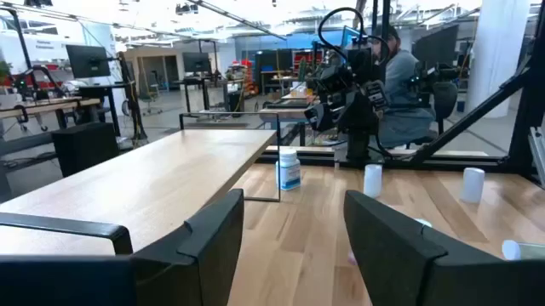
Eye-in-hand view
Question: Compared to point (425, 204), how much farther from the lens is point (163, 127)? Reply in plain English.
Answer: 383.1 cm.

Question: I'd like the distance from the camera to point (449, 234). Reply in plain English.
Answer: The camera is 42.8 cm from point (449, 234).

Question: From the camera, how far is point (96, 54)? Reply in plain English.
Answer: The depth is 329.0 cm.

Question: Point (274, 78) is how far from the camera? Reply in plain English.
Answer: It's about 446.6 cm away.

